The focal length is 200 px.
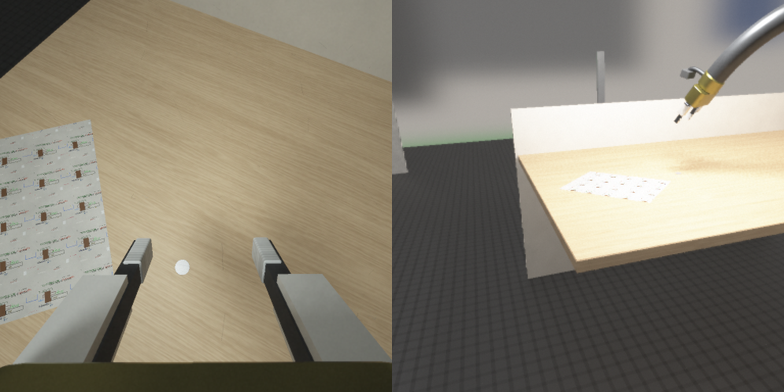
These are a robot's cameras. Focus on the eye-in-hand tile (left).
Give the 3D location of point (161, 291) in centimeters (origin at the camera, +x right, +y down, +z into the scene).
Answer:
(-4.7, 13.3, 28.8)

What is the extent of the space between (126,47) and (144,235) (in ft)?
1.340

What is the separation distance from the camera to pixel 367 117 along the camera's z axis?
0.381m

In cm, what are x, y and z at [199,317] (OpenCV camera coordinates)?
(0.5, 16.5, 27.7)

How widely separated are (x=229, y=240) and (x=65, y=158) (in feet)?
1.007

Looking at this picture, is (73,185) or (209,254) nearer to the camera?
(209,254)

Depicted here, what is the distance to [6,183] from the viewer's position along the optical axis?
0.340 metres

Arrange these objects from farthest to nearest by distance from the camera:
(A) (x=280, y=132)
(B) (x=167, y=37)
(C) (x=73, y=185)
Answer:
(B) (x=167, y=37)
(A) (x=280, y=132)
(C) (x=73, y=185)

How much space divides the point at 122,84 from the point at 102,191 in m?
0.228

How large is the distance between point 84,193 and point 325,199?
1.291 ft

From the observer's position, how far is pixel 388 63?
15.24 inches

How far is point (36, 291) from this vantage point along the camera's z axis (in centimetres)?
28.9

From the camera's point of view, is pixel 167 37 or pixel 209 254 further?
pixel 167 37

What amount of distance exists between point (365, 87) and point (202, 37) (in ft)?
1.176

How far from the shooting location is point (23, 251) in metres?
0.306

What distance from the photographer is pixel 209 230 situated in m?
0.314

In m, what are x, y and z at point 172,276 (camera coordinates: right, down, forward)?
(-0.033, 0.116, 0.293)

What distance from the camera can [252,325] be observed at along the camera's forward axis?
0.273 metres

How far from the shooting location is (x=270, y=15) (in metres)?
0.416

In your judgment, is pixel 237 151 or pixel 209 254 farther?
pixel 237 151

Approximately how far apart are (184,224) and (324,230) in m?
0.219

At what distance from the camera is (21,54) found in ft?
4.299

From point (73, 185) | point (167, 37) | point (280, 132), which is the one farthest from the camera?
point (167, 37)
